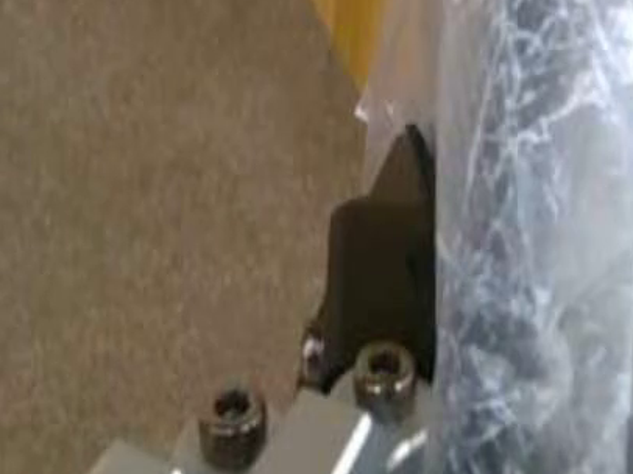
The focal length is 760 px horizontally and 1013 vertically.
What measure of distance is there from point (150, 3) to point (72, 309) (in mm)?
286

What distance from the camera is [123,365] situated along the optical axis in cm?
53.2

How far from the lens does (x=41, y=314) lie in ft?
1.81

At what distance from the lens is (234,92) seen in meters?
0.69

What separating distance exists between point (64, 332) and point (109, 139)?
0.506 ft

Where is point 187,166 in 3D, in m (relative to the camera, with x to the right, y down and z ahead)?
(-0.106, -0.045, 0.639)

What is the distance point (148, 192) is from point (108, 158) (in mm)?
46

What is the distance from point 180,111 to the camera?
0.67m

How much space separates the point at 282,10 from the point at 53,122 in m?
0.24

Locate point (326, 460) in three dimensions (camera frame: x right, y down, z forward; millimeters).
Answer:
(1, 18, 85)

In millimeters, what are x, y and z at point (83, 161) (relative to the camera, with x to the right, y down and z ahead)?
(-190, -47, 634)

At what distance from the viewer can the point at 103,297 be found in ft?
1.85

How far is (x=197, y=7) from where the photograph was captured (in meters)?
0.75

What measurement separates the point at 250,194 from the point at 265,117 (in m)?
0.07

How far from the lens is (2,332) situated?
539 millimetres

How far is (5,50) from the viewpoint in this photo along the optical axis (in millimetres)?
695

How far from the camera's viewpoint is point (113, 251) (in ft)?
1.92

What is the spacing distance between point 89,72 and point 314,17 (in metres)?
0.22
